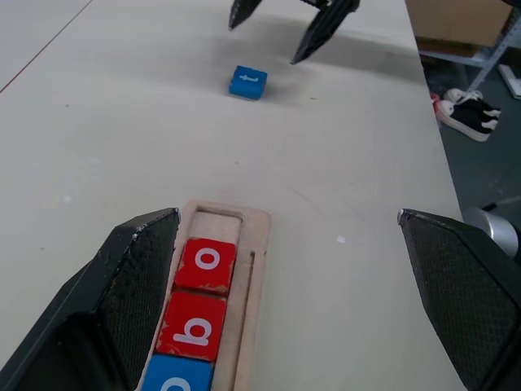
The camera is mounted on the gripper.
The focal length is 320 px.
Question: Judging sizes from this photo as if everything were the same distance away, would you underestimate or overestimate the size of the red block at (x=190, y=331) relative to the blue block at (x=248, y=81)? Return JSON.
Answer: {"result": "overestimate"}

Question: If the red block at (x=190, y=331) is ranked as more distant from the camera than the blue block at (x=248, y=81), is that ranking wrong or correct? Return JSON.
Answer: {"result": "wrong"}

